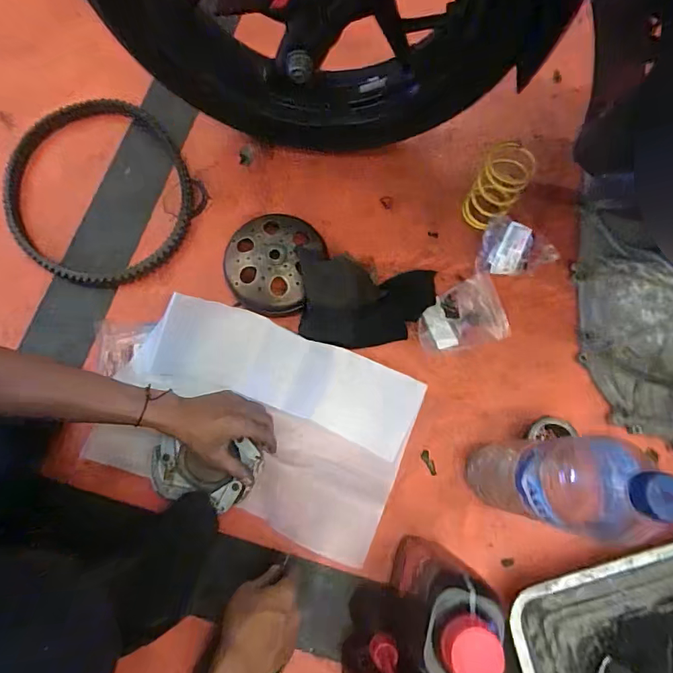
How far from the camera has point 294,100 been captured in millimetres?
647

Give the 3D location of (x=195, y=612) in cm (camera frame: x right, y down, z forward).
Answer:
(-17.0, 33.4, 52.2)

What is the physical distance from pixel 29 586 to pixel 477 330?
650 millimetres

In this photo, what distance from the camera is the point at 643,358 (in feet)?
1.885

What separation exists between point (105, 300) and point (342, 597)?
562 mm

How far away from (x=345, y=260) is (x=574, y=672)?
0.592 metres

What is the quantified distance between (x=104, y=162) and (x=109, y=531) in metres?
0.595

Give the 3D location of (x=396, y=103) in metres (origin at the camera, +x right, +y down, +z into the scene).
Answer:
(0.089, -0.345, 0.628)

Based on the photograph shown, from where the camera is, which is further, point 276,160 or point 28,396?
point 276,160

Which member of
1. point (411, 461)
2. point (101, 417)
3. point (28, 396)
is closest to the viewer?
point (28, 396)

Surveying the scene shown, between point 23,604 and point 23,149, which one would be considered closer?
point 23,604

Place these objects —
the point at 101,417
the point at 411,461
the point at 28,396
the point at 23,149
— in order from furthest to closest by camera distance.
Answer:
the point at 23,149 > the point at 411,461 > the point at 101,417 > the point at 28,396

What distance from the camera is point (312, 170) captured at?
723 millimetres

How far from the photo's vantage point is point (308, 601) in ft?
1.794

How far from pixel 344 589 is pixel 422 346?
0.334 metres

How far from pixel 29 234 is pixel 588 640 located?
0.984 metres

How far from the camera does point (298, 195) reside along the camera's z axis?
73.1cm

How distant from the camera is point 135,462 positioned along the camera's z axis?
1.919ft

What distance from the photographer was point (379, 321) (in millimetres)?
626

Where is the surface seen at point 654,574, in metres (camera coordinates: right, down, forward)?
(0.402, 0.300, 0.547)

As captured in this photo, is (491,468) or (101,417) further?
(491,468)

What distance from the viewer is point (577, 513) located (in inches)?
16.51

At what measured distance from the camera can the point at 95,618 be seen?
49.5cm
